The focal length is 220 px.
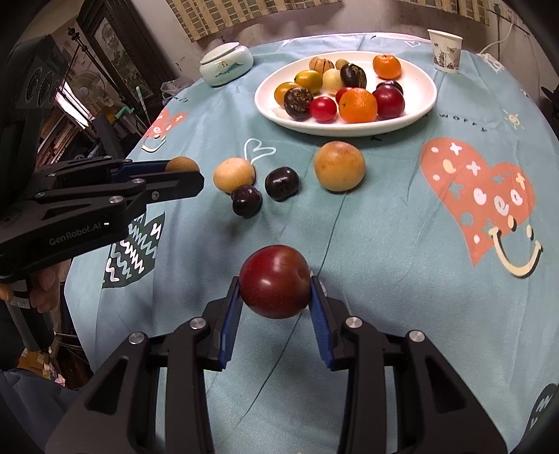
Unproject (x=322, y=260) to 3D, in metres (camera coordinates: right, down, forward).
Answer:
(0.036, 0.026, 0.166)

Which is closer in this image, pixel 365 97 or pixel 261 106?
pixel 365 97

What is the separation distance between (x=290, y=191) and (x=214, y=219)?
0.286ft

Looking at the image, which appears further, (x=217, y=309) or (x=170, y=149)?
(x=170, y=149)

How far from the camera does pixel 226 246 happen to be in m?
0.202

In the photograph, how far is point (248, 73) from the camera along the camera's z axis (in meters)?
0.412

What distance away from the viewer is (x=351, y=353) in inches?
2.48

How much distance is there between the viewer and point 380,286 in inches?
5.57

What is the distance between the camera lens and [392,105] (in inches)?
6.90

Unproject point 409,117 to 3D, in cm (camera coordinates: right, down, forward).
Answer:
(12.8, -10.6, 15.7)

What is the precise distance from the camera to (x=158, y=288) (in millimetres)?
204

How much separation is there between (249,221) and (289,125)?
109 mm

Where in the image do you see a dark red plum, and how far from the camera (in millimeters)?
(275, 280), 97 millimeters

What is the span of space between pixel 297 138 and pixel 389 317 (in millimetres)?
211

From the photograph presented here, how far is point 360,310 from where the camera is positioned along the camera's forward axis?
0.455ft

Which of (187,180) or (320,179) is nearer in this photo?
(187,180)

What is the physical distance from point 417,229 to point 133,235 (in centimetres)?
35.0

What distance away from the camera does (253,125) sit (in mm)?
278
